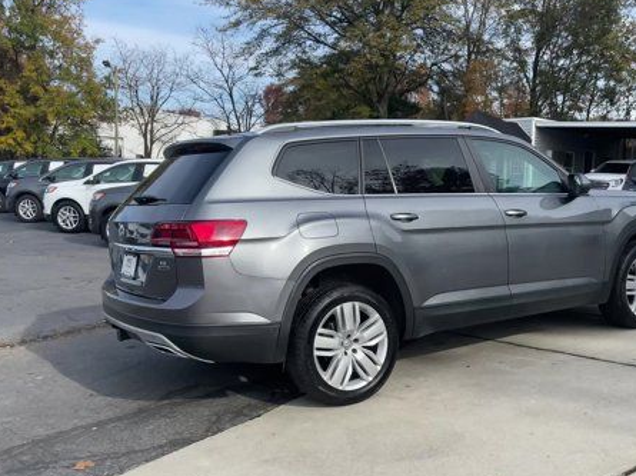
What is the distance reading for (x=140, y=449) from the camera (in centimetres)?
423

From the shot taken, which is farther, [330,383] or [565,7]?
[565,7]

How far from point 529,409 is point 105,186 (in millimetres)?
14902

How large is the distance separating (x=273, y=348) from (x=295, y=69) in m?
33.2

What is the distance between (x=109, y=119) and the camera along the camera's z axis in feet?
146

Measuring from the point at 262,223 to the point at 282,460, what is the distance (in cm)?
136

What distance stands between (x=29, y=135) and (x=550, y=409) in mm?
39440

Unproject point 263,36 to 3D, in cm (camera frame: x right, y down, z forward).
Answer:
(-248, -928, 3558)

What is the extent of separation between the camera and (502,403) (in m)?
4.53

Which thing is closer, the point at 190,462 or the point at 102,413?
the point at 190,462

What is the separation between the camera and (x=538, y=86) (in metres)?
40.4

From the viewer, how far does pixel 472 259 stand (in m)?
5.18

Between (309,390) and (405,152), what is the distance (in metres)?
1.77

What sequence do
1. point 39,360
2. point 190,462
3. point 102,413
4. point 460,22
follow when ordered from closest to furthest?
point 190,462 → point 102,413 → point 39,360 → point 460,22

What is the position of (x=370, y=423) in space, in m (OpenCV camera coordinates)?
(0.31, 1.09, 4.37)

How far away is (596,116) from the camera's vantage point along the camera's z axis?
42.4 metres

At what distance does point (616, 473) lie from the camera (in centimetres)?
345

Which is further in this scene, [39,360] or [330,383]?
[39,360]

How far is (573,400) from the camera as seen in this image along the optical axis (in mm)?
4506

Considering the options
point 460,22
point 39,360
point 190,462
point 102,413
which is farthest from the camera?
point 460,22

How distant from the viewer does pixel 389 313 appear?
15.8ft

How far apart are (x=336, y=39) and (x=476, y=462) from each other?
32563 mm

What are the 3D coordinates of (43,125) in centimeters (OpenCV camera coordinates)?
(-1421, -582, 4036)
